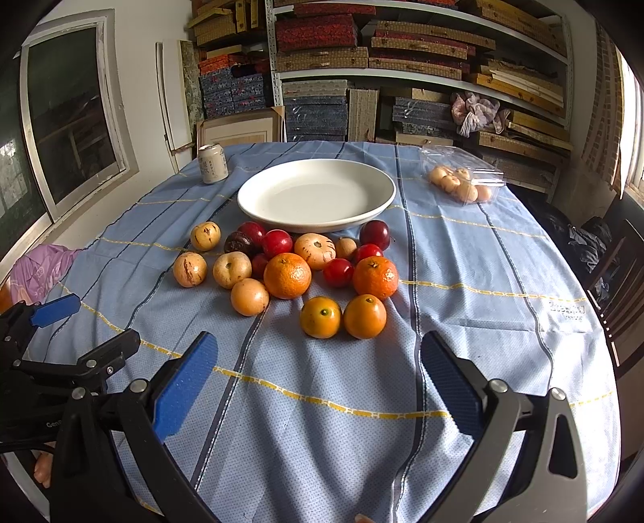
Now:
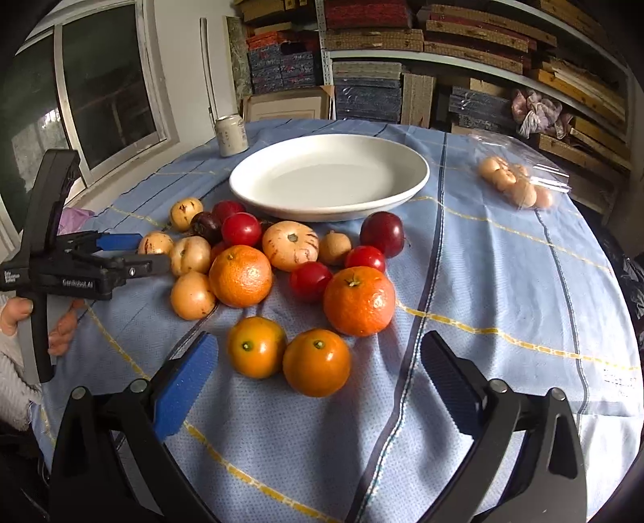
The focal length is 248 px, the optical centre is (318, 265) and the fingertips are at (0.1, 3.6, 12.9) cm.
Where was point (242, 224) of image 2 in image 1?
[279, 238]
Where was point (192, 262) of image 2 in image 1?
[240, 271]
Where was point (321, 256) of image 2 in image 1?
[338, 255]
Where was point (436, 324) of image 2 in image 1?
[423, 287]
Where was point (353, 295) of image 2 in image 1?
[376, 272]
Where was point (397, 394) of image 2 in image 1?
[413, 328]
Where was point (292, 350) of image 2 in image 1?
[350, 310]
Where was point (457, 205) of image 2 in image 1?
[417, 208]
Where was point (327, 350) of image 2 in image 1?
[374, 303]
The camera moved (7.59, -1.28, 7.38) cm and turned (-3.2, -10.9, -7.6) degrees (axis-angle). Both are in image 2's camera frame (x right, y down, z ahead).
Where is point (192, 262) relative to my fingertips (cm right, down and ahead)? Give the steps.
Same point in image 1: (240, 271)
Lens distortion: too large to triangulate
Depth ~ 19.3 cm
Right of the camera ~ -10.7 cm
Down from the camera ~ -0.3 cm
From the fingertips = (right, down, depth) - fingertips = (-10.7, -0.3, 19.3) - (0.1, 3.6, 12.9) = (-10.8, -3.9, 6.4) cm
Between the fingers? no
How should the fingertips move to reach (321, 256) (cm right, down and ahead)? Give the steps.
Same point in image 1: (338, 255)
Lens distortion: small
Corrected for the turn = (338, 255) rotated by (3.2, 10.9, 7.6) degrees = (389, 247)
Disparity in x = 389 - 321 = 68 px
Pixels from centre = 389 - 318 = 71 px
Depth = (focal length * move right - pixels from centre * move ahead) / disparity = (248 * 7.59 - 71 * 7.38) / 68 = (1882.32 - 523.98) / 68 = 1358.34 / 68 = 20.0 cm
Right of the camera = (x - centre x) * depth / focal length = (321 - 318) * 20.0 / 248 = 0.2 cm
Down from the camera = (y - centre y) * depth / focal length = (256 - 265) * 20.0 / 248 = -0.7 cm
From the fingertips = (right, down, depth) - fingertips = (0.2, -0.7, 20.0) - (0.1, 3.6, 12.9) = (0.1, -4.3, 7.1) cm
Between the fingers? no
